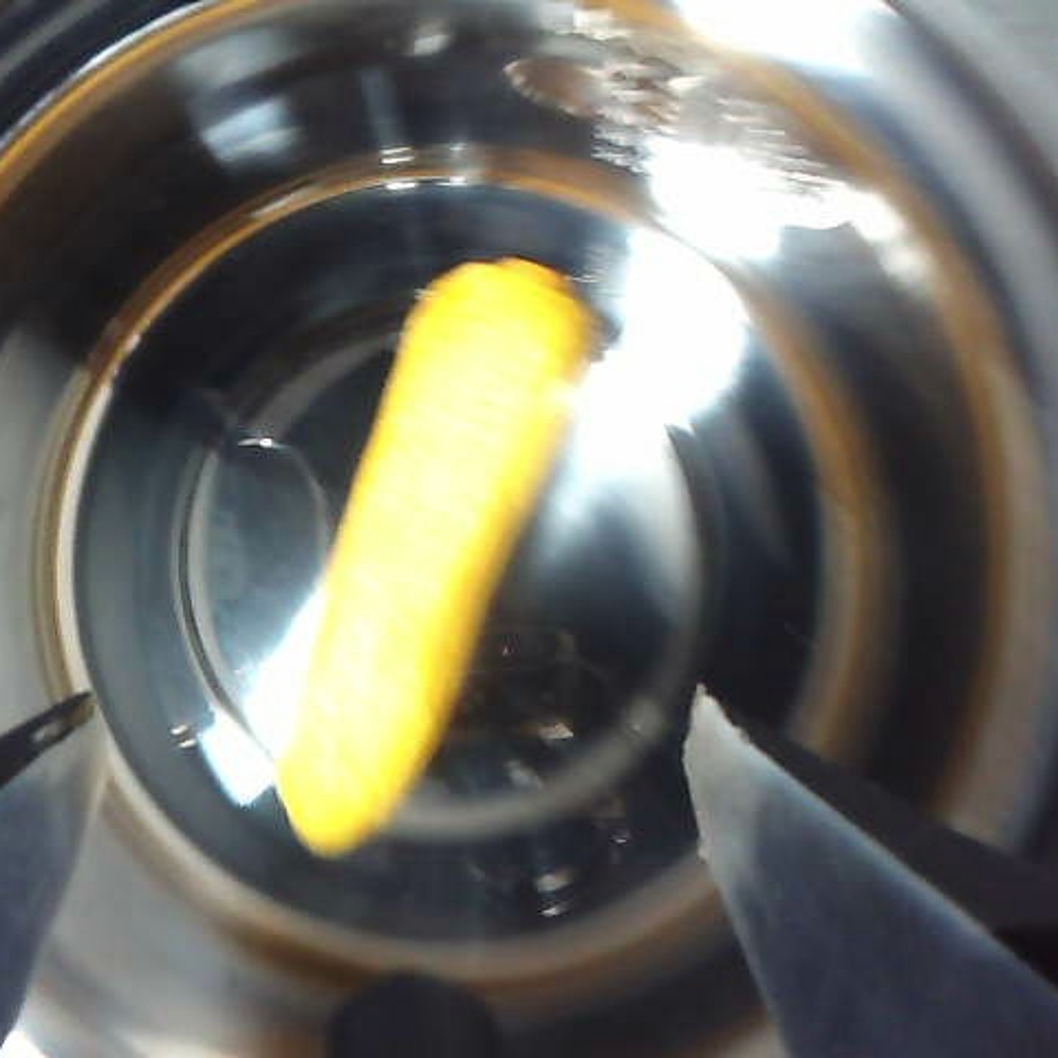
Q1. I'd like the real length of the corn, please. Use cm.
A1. 12.9

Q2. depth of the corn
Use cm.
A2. 20.6

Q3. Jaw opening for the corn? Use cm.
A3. 3.5

